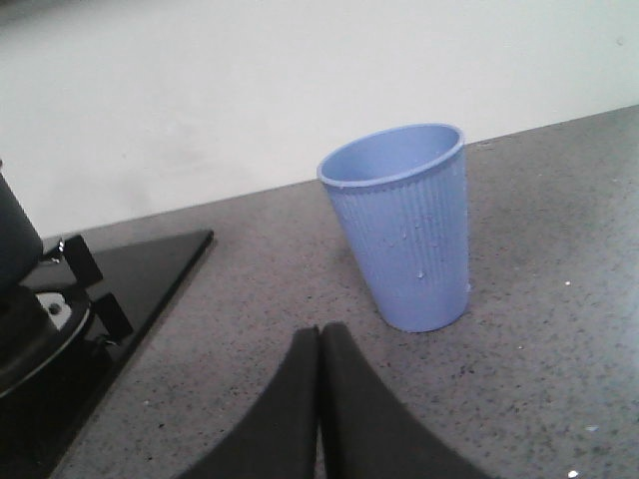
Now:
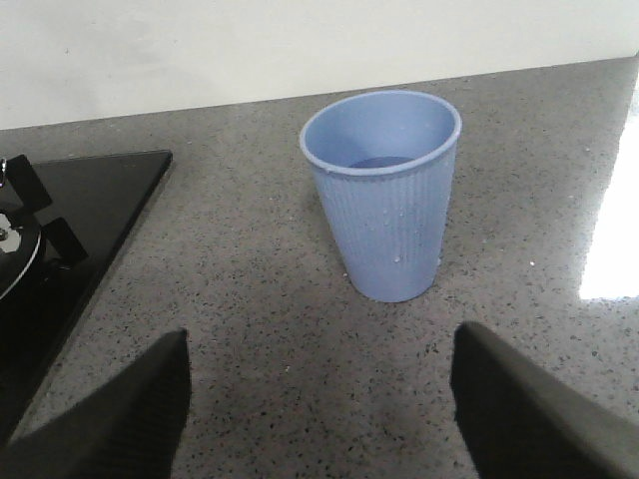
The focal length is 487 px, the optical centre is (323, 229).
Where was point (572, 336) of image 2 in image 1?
[617, 344]
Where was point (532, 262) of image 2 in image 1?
[568, 282]
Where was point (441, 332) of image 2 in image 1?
[477, 354]
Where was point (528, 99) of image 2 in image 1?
[549, 148]
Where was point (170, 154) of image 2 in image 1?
[211, 231]
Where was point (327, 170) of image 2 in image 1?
[341, 186]
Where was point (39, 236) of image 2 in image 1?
[90, 307]
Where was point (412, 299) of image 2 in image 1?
[445, 327]
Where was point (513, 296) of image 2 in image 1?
[550, 314]
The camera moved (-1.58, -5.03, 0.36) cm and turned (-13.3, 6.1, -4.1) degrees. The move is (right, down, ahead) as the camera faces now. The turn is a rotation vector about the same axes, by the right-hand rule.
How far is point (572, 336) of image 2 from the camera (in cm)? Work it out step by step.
In image 1: (617, 344)
Lens distortion: small
Without the rotation = (617, 344) rotated by (13.3, -6.1, 4.1) degrees = (539, 243)
Parallax in y = 243 - 336 = -93 px
Pixels from centre = 243 - 229 = 14 px
Depth = (focal length * move down - pixels from centre * move ahead) / parallax = (487 * (-5.03) - 14 * 0.36) / (-93) = (-2449.61 - 5.04) / (-93) = -2454.65 / (-93) = 26.4 cm
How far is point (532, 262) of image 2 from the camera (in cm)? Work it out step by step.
In image 1: (568, 282)
Lens distortion: small
Without the rotation = (568, 282) rotated by (13.3, -6.1, 4.1) degrees = (505, 183)
Parallax in y = 183 - 262 = -79 px
Pixels from centre = 183 - 229 = -46 px
Depth = (focal length * move down - pixels from centre * move ahead) / parallax = (487 * (-5.03) - (-46) * 0.36) / (-79) = (-2449.61 - (-16.56)) / (-79) = -2433.05 / (-79) = 30.8 cm
